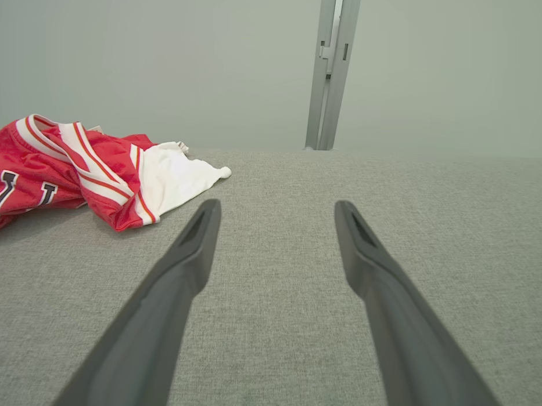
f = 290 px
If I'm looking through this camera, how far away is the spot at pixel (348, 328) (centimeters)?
20.0 cm.

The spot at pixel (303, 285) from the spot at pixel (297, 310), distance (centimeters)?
2.3 cm.

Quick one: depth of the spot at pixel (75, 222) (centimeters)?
27.6 cm.

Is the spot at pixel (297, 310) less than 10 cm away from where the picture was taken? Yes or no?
No.

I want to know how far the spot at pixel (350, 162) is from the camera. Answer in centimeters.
41.8 cm.

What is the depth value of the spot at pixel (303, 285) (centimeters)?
22.6 cm.

